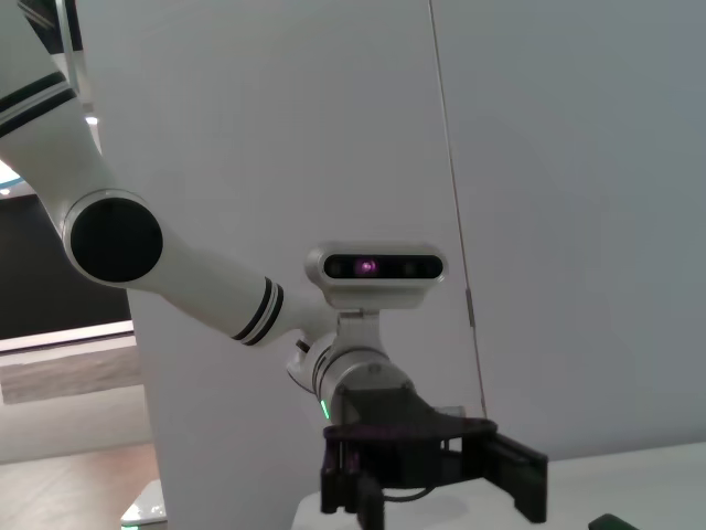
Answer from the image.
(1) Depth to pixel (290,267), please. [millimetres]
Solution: 780 millimeters.
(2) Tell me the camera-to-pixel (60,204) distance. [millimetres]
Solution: 416 millimeters.
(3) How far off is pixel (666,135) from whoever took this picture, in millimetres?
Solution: 732 millimeters.
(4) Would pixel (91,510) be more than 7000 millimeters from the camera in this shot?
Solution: No.
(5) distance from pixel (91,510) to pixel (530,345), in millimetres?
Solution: 2912 millimeters.
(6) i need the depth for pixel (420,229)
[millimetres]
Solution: 767 millimeters.
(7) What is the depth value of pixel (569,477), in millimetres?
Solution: 734 millimeters.
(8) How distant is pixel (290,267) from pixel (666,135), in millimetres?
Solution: 441 millimeters.
